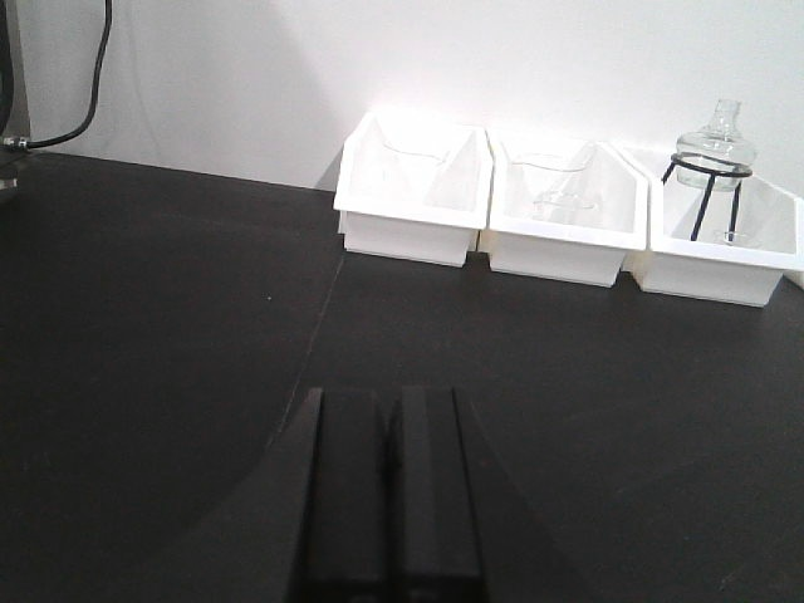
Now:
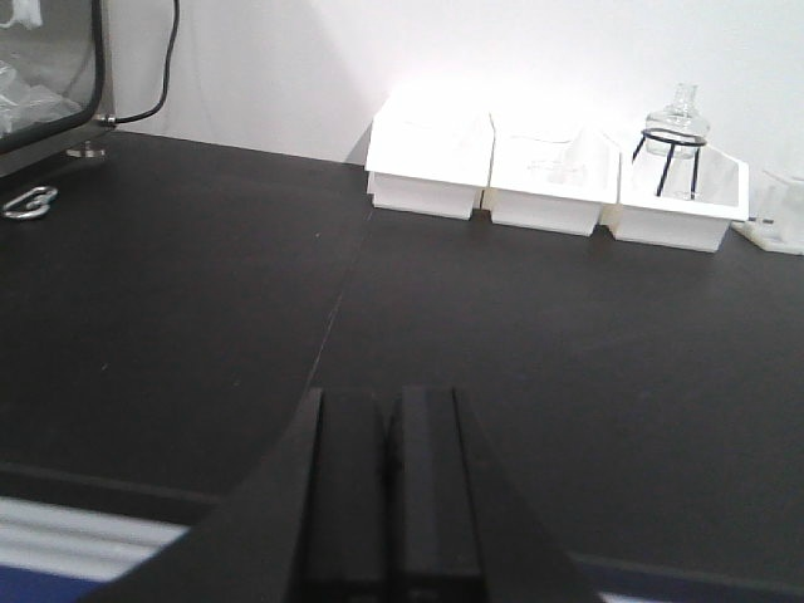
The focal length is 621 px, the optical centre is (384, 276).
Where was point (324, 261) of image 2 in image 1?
[274, 341]
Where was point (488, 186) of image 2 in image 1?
[486, 228]
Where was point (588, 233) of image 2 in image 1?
[609, 283]
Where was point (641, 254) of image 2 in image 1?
[677, 314]
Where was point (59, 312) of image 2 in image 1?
out of view
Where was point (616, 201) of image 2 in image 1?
[645, 247]
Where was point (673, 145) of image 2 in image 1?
[712, 176]
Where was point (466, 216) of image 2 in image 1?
[459, 263]
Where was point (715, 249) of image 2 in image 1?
[764, 303]
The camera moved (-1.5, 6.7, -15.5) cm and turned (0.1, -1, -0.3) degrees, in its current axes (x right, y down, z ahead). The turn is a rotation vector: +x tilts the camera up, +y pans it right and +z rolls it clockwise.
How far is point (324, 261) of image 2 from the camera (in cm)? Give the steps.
Match in image 1: (274, 341)
Lens distortion: small
Without the rotation = (274, 341) rotated by (-0.1, 1, 0.3) degrees = (285, 341)
Shift in y = 341 - 261 = 80 px
Pixels from centre = 341 - 276 = 65 px
Depth = (focal length × move down - pixels from centre × move ahead) / shift = (621 × 6.7 - 65 × (-15.5)) / 80 = (4160.7 - (-1007.5)) / 80 = 5168.2 / 80 = 64.6 cm
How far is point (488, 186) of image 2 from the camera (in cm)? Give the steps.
Match in image 1: (486, 228)
Lens distortion: small
Without the rotation = (486, 228) rotated by (-0.1, 1, 0.3) degrees = (497, 230)
Shift in y = 230 - 186 = 44 px
Pixels from centre = 230 - 276 = -46 px
Depth = (focal length × move down - pixels from centre × move ahead) / shift = (621 × 6.7 - (-46) × (-15.5)) / 44 = (4160.7 - 713) / 44 = 3447.7 / 44 = 78.4 cm
